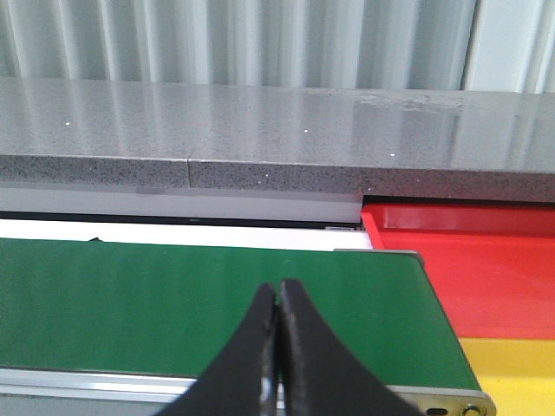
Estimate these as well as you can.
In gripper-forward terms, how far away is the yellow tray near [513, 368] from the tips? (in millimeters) Still 173mm.
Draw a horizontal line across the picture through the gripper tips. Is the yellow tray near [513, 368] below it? Yes.
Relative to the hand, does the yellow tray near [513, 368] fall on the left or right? My answer: right.
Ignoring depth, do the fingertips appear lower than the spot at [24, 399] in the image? No.
